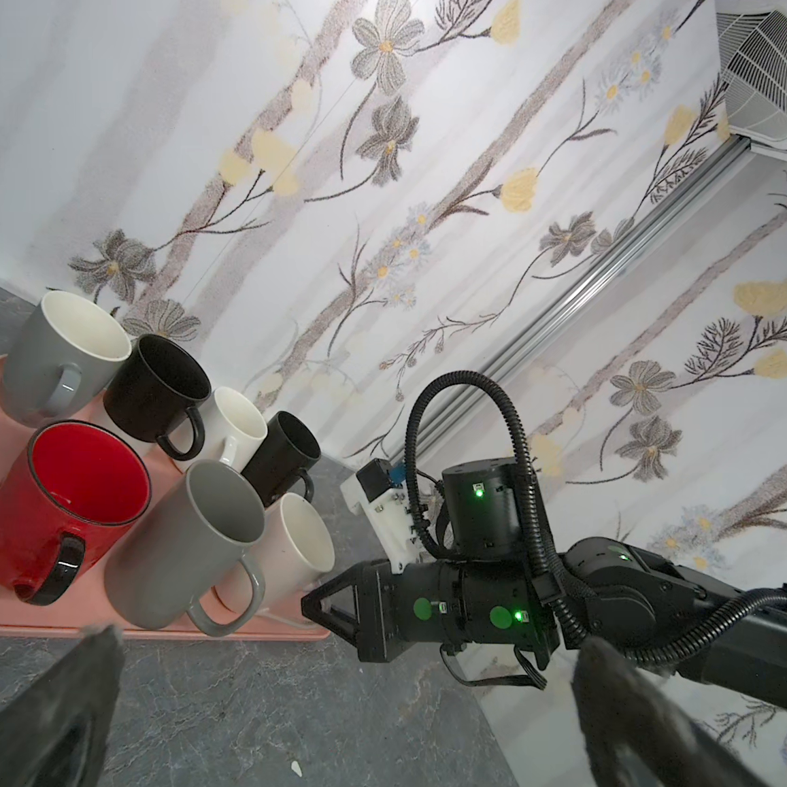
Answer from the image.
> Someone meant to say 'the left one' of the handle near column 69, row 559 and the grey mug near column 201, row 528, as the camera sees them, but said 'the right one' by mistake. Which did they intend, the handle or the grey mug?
the handle
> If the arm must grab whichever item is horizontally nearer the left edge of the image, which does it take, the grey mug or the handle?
the handle
